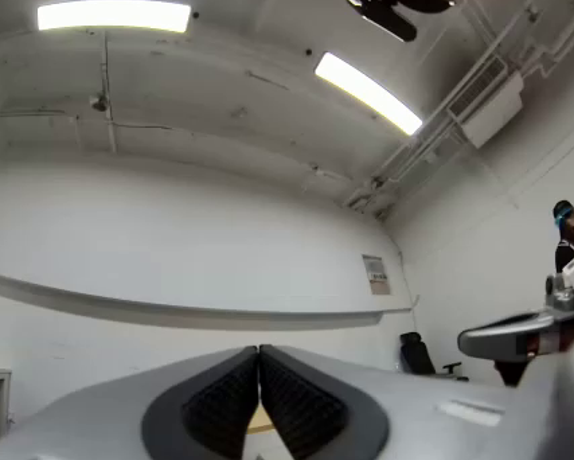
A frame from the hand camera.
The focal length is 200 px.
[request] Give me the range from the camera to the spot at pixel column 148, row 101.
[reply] 5.2 feet
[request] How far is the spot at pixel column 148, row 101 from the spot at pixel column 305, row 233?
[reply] 7.2 feet
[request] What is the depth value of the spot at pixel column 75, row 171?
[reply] 4.4 feet
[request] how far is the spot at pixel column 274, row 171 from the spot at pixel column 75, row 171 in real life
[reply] 7.3 feet
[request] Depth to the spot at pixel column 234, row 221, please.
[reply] 6.4 feet
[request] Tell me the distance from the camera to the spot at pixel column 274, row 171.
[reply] 8.0 feet
